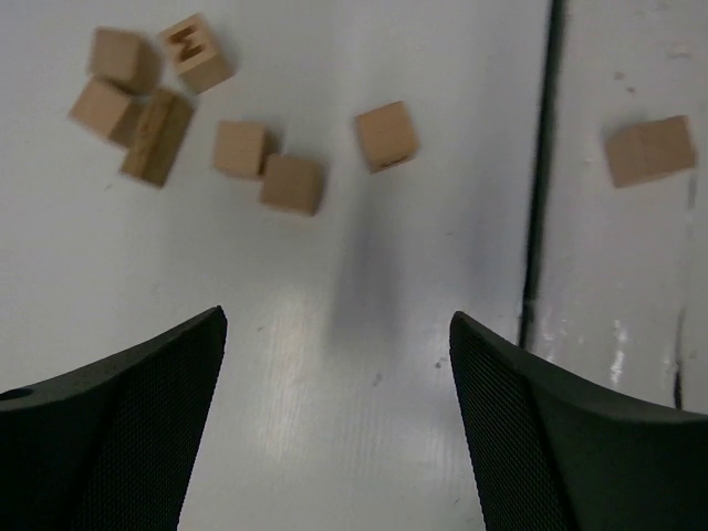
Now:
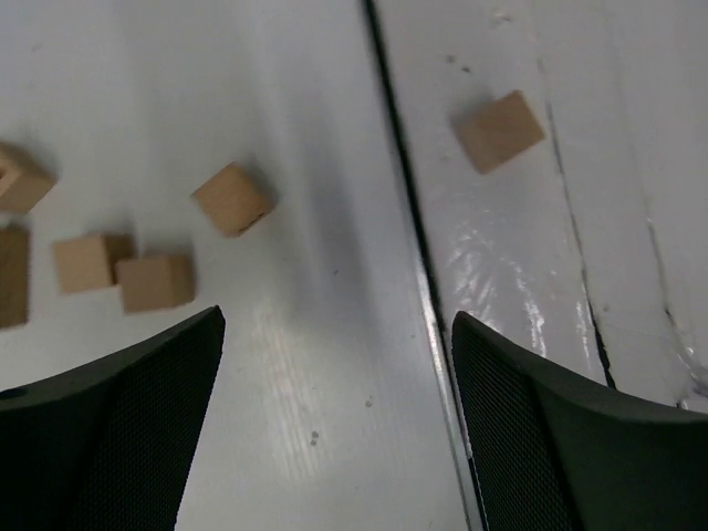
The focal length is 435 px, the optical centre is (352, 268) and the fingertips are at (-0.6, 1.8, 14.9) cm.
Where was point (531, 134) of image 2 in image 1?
[683, 159]
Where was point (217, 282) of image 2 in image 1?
[340, 207]
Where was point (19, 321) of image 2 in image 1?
[158, 183]
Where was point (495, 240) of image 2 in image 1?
[607, 252]
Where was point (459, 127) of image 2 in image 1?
[608, 139]
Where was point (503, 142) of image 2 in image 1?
[655, 158]
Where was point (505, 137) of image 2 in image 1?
[659, 154]
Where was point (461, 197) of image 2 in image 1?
[588, 203]
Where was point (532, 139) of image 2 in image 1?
[682, 165]
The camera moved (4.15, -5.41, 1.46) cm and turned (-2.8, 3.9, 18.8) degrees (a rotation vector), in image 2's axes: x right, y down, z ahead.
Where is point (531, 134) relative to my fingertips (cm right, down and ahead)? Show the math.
In image 1: (683, 159)
Lens distortion: small
Without the rotation = (683, 159) rotated by (2.8, -3.9, -18.8) degrees = (591, 48)
Shift in y = 48 − 134 = -86 px
Pixels from centre = 48 − 268 = -220 px
Depth = (focal length × move down − pixels from centre × move ahead) ÷ shift = (435 × (-5.41) − (-220) × 1.46) ÷ (-86) = (-2353.35 − (-321.2)) ÷ (-86) = -2032.15 ÷ (-86) = 23.6 cm
Right of the camera = (x − centre x) × depth ÷ focal length = (531 − 352) × 23.6 ÷ 435 = 9.7 cm
Down from the camera = (y − centre y) × depth ÷ focal length = (134 − 268) × 23.6 ÷ 435 = -7.3 cm
Offset = (right, down, depth) − fingertips = (9.7, -7.3, 23.6) − (-0.6, 1.8, 14.9) = (10.3, -9.1, 8.7) cm
Would closing now pinch that exact spot? no
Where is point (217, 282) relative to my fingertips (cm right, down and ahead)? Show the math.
In image 1: (340, 207)
Lens distortion: small
Without the rotation = (340, 207) rotated by (2.8, -3.9, -18.8) degrees = (288, 197)
Shift in y = 197 − 282 = -85 px
Pixels from centre = 197 − 268 = -71 px
Depth = (focal length × move down − pixels from centre × move ahead) ÷ shift = (435 × (-5.41) − (-71) × 1.46) ÷ (-85) = (-2353.35 − (-103.66)) ÷ (-85) = -2249.69 ÷ (-85) = 26.5 cm
Right of the camera = (x − centre x) × depth ÷ focal length = (217 − 352) × 26.5 ÷ 435 = -8.2 cm
Down from the camera = (y − centre y) × depth ÷ focal length = (282 − 268) × 26.5 ÷ 435 = 0.9 cm
Offset = (right, down, depth) − fingertips = (-8.2, 0.9, 26.5) − (-0.6, 1.8, 14.9) = (-7.6, -0.9, 11.6) cm
Would closing now pinch that exact spot? no
